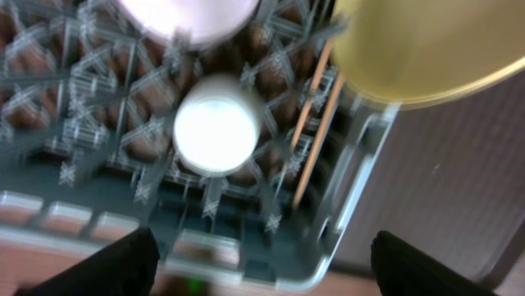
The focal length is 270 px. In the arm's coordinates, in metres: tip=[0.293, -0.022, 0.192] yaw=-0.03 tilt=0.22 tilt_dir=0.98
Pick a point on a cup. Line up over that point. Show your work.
Cup: at (215, 135)
Where the gripper would land: (247, 160)
Offset right in the picture ≈ -0.022 m
Offset up in the picture ≈ 0.018 m
Picture right, in the arm's axes = (cos(yaw), sin(yaw)) = (cos(-0.03), sin(-0.03)) = (1.000, -0.030)
Picture up, in the arm's axes = (-sin(yaw), cos(yaw)) = (0.030, 1.000)
Move = offset right × picture right + offset up × picture up = -0.022 × (1.000, -0.030) + 0.018 × (0.030, 1.000) = (-0.021, 0.019) m
Goal = tip + move = (0.293, -0.022) + (-0.021, 0.019) = (0.272, -0.003) m
Distance to move = √((-0.021)² + 0.019²) = 0.028 m
Lined up before the move (within 0.02 m)? 0.028 ≥ 0.02, so no
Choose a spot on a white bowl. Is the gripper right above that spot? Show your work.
White bowl: at (184, 16)
Where the gripper would land: (247, 160)
Offset right in the picture ≈ -0.041 m
Offset up in the picture ≈ 0.097 m
Picture right, in the arm's axes = (cos(yaw), sin(yaw)) = (cos(-0.03), sin(-0.03)) = (1.000, -0.030)
Picture up, in the arm's axes = (-sin(yaw), cos(yaw)) = (0.030, 1.000)
Move = offset right × picture right + offset up × picture up = -0.041 × (1.000, -0.030) + 0.097 × (0.030, 1.000) = (-0.038, 0.098) m
Goal = tip + move = (0.293, -0.022) + (-0.038, 0.098) = (0.255, 0.076) m
Distance to move = √((-0.038)² + 0.098²) = 0.105 m
Lined up (within 0.02 m)? 0.105 ≥ 0.02, so no
